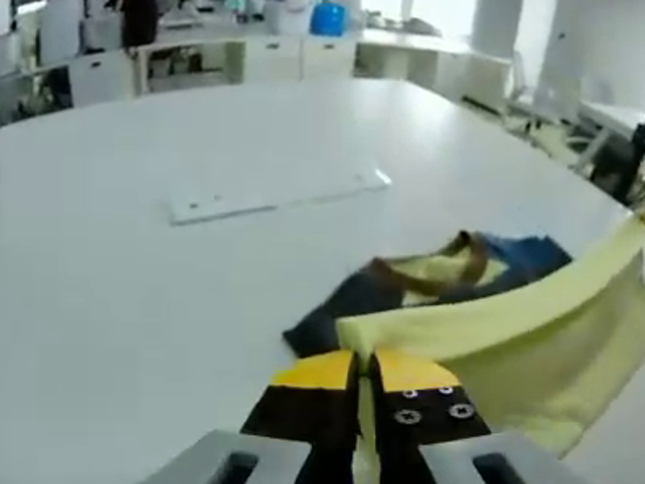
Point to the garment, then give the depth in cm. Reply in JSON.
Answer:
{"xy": [543, 312], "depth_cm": 17.5}

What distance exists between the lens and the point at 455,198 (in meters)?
0.449

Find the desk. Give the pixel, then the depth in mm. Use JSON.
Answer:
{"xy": [72, 296], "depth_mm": 270}

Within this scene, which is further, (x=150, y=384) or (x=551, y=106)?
(x=551, y=106)

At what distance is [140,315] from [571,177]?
2.402 feet

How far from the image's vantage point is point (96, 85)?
1.597 meters

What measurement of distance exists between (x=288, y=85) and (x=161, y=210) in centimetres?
64.0

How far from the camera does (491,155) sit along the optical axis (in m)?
0.590

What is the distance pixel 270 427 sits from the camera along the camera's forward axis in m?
0.073

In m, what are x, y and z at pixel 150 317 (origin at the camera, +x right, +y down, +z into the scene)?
(-0.149, 0.067, 0.267)

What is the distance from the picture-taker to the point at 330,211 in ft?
1.338

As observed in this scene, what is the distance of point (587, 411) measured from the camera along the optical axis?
0.602ft

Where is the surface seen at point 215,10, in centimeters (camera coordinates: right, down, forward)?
(-183.4, -359.0, 440.0)

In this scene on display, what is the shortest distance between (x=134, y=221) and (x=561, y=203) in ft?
2.038

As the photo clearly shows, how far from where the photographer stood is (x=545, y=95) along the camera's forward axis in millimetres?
2627

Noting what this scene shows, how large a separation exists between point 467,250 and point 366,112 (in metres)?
0.472

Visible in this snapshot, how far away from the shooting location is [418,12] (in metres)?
4.437

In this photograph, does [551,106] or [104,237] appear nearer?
[104,237]

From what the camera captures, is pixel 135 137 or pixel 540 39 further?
pixel 540 39
